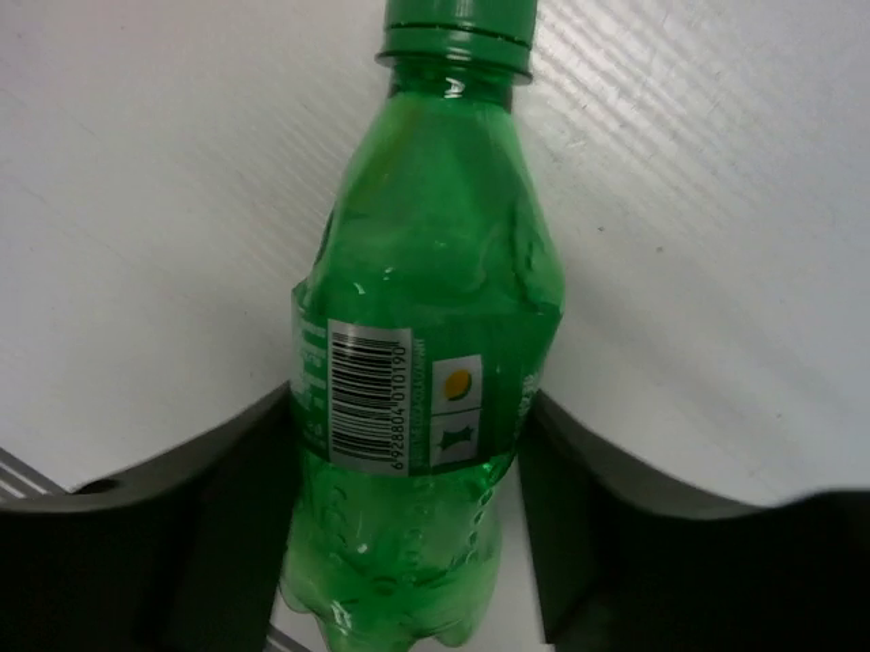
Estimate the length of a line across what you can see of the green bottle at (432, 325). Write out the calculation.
Actual span ≈ 5.6 cm
Edge pixels: (293, 320), (555, 331)
Span in pixels = sqrt((555 - 293)^2 + (331 - 320)^2) = 262 px
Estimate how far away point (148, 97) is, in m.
0.15
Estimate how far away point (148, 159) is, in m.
0.15
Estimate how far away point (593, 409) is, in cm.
16.5
